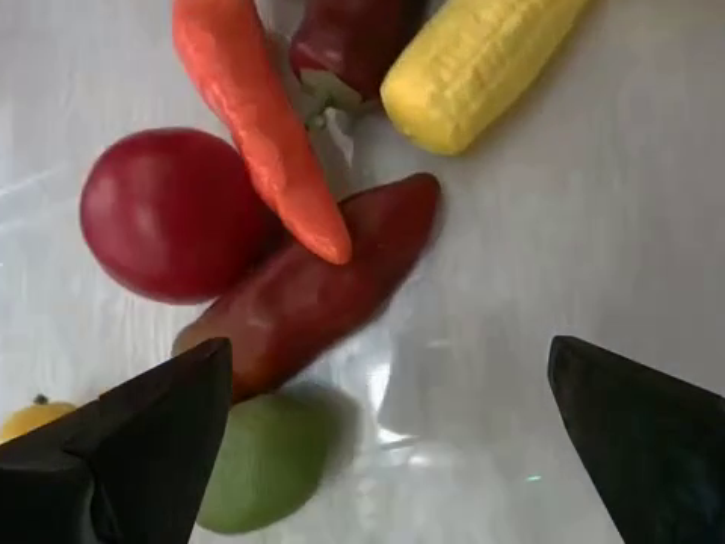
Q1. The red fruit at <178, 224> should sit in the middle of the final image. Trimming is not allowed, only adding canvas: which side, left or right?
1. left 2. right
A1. 1.

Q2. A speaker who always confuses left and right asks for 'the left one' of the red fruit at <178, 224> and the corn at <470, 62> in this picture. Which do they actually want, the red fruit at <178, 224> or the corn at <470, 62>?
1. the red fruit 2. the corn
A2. 2.

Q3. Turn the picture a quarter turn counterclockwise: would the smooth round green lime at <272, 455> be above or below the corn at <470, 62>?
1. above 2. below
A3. 2.

